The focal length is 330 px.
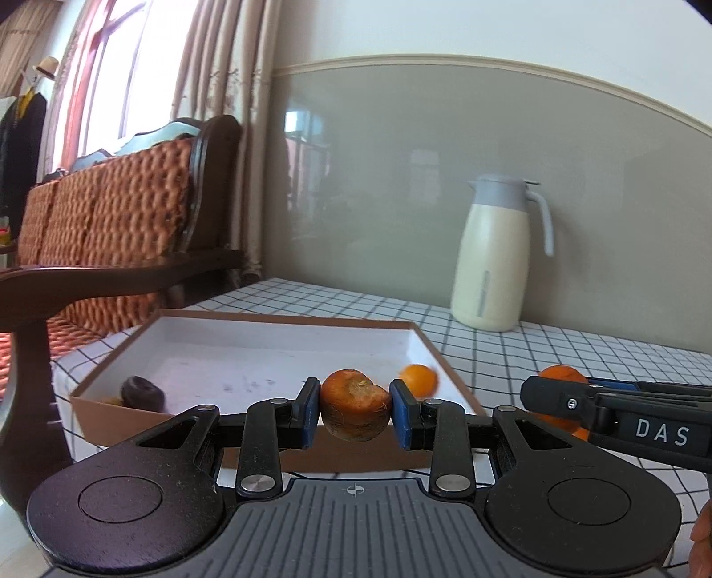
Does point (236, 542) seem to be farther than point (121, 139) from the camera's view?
No

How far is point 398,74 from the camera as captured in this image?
615 millimetres

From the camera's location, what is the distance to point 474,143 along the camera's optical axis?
1.985 ft

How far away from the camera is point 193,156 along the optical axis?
635 millimetres

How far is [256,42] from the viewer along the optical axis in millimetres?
642

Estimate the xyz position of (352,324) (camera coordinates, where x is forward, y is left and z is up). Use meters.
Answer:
(0.414, 0.004, -0.020)

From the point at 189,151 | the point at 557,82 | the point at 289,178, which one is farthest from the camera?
the point at 289,178

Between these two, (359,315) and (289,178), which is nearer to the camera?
(359,315)

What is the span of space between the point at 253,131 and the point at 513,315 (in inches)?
27.99

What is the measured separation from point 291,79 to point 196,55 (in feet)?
1.041

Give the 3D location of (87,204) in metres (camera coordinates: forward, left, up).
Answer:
(0.796, 0.889, 0.343)

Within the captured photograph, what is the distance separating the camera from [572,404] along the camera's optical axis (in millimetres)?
108

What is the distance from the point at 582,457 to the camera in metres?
0.060

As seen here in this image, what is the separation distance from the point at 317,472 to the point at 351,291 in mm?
525

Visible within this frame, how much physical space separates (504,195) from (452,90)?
0.989 feet

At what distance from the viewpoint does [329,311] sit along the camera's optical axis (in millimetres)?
587

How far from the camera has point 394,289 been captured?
0.735 metres
